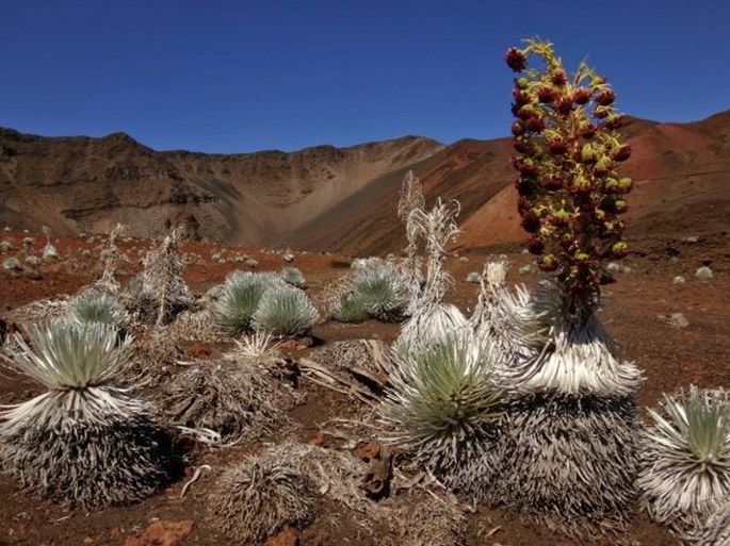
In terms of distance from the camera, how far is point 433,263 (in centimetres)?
434

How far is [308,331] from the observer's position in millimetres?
6629

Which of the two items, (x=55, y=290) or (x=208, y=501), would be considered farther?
(x=55, y=290)

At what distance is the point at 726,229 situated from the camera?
15516mm

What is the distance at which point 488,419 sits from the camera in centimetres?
334

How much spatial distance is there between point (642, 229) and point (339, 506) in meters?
16.7

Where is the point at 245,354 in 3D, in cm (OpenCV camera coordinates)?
(-91, 63, 524)

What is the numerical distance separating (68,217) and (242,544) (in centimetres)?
5938

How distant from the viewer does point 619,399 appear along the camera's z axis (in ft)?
10.6

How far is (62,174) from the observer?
5962 centimetres

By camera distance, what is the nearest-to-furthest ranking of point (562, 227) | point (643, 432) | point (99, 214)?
1. point (562, 227)
2. point (643, 432)
3. point (99, 214)

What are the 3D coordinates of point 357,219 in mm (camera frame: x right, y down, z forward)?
(-553, -3948, 50938)

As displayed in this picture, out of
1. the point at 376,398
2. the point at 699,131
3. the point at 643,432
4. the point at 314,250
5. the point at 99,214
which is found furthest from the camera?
the point at 99,214

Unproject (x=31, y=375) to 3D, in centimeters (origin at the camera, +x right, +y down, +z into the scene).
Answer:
(-167, 51, 345)

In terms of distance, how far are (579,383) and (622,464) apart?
0.50 metres

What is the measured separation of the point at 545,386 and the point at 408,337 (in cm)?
141

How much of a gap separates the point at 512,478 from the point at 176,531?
1.58 metres

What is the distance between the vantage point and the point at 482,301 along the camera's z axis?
4.08m

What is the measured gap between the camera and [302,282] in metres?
10.9

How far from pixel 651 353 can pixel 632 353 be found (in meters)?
0.18

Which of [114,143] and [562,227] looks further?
[114,143]

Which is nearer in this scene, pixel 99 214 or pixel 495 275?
pixel 495 275

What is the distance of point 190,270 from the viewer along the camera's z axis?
14.6 m
